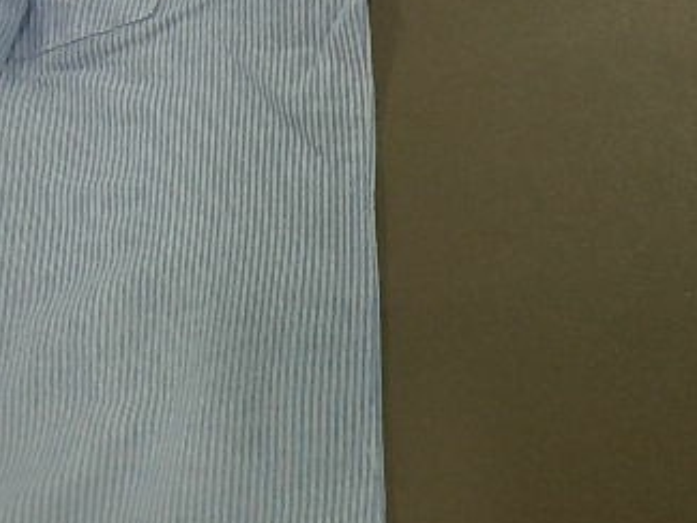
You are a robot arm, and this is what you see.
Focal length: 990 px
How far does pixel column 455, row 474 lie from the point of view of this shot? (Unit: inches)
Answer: about 11 in
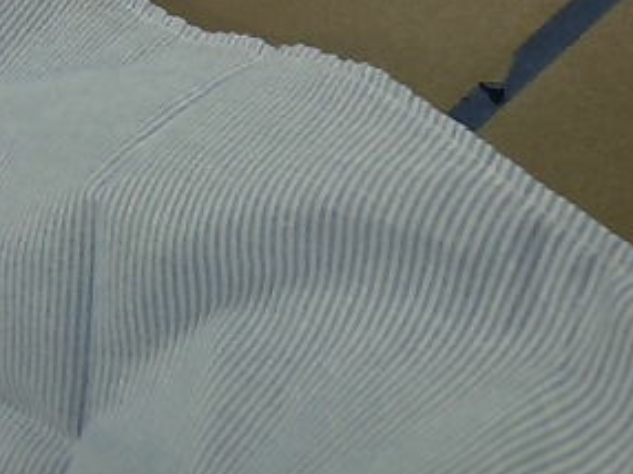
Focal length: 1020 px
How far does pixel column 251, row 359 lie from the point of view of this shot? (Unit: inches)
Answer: about 9 in
